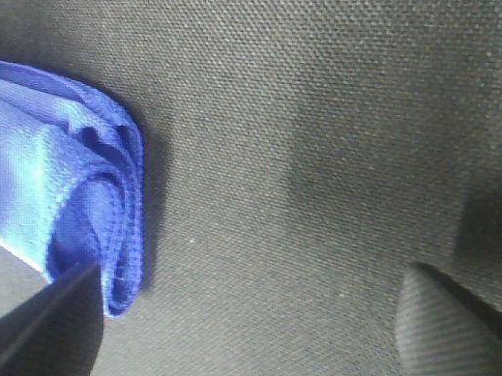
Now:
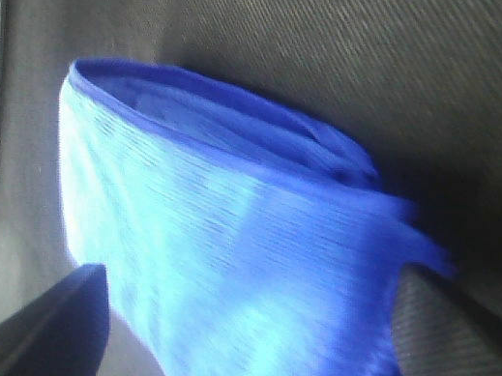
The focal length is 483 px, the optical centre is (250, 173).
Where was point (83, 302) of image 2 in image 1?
on the gripper
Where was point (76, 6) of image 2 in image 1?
out of view
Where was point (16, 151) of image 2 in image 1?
out of view
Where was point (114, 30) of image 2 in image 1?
out of view
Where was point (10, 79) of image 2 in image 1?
out of view
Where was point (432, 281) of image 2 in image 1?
on the gripper
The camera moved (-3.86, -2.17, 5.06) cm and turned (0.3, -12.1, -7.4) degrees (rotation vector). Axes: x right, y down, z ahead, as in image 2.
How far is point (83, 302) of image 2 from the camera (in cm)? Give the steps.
Match in image 1: it moves with the camera, so can't triangulate
Depth ≈ 10.3 cm
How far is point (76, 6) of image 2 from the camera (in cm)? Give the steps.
Match in image 1: out of view, so can't triangulate
Depth ≈ 26.7 cm
